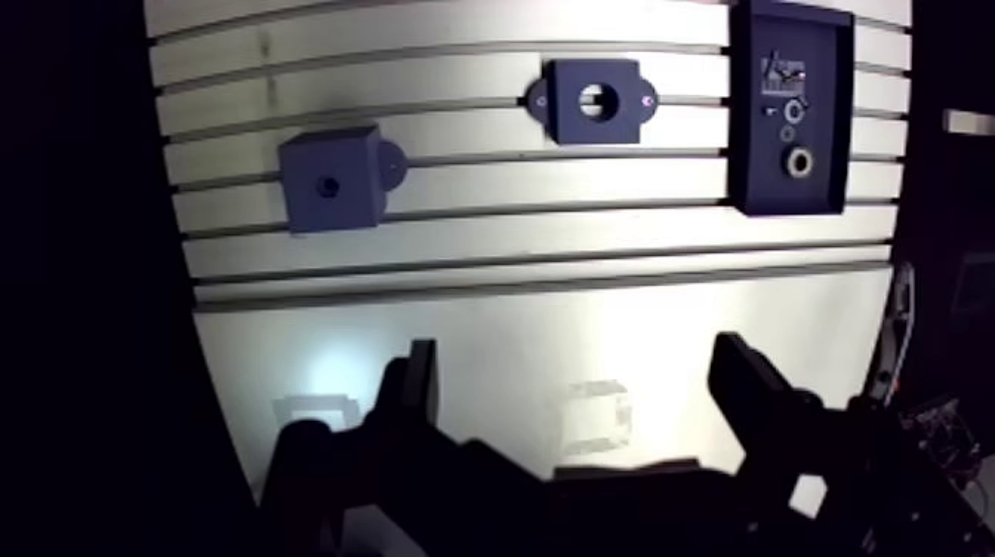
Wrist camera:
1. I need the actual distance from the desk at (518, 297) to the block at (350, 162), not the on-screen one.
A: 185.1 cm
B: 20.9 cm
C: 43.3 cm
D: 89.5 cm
B
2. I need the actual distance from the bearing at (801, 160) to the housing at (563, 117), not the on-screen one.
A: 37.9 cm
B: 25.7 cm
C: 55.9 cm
B
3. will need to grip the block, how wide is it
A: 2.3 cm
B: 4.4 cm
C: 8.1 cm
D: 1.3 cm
C
